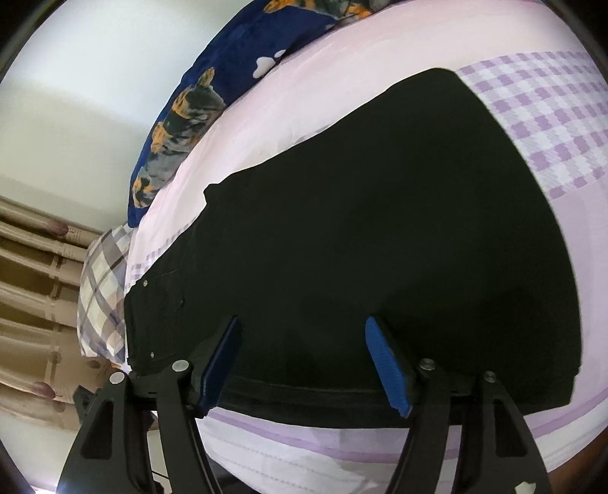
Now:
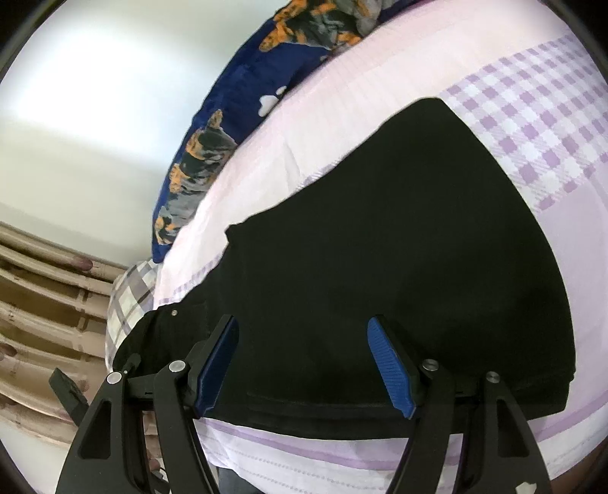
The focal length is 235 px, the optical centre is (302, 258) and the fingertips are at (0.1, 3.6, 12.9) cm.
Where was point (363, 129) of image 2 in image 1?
[367, 93]
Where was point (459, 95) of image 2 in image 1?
[472, 75]
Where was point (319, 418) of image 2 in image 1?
[299, 404]
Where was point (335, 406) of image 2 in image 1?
[317, 391]
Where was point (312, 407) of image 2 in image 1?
[291, 390]
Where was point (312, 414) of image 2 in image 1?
[292, 398]
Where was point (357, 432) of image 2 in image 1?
[340, 421]
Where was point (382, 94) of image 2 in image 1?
[390, 64]
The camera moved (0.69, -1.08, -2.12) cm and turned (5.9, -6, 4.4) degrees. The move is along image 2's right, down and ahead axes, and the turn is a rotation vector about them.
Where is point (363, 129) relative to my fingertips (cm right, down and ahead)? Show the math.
Match in image 1: (367, 93)
Lens distortion: too large to triangulate
Depth by eye: about 20.4 cm
Right of the camera: about 6.1 cm
Down from the camera: about -13.0 cm
Offset = (right, down, depth) - fingertips = (6.1, -13.0, 20.4) - (0.1, 3.6, 12.9) = (6.0, -16.6, 7.5) cm
Would the fingertips close on that exact spot? no
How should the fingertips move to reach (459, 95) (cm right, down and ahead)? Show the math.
Match in image 1: (472, 75)
Lens distortion: too large to triangulate
Depth by eye: about 12.9 cm
Right of the camera: about 13.4 cm
Down from the camera: about -13.9 cm
Offset = (right, down, depth) - fingertips = (13.4, -13.9, 12.9) - (0.1, 3.6, 12.9) = (13.3, -17.5, 0.0) cm
Would the fingertips close on that exact spot? no
